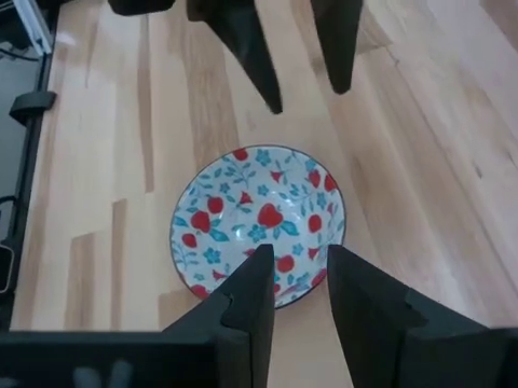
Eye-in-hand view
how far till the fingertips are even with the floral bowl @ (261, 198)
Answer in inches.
The floral bowl: 6.7 inches.
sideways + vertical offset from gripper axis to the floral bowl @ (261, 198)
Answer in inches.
Go 0.6 inches to the left and 1.8 inches down.
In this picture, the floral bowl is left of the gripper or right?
Looks like left.
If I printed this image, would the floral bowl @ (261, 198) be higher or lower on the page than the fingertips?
The floral bowl @ (261, 198) is higher in the image.
